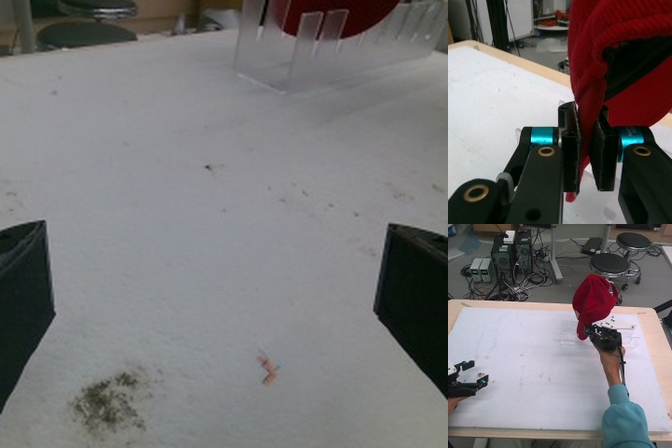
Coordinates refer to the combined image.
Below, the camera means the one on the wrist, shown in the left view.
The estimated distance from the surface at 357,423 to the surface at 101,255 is 12 cm.
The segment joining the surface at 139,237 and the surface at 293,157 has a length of 14 cm.
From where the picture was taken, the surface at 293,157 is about 29 cm away.
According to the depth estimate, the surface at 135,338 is 15 cm from the camera.
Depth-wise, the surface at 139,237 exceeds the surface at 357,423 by 6 cm.
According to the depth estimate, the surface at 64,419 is 12 cm from the camera.
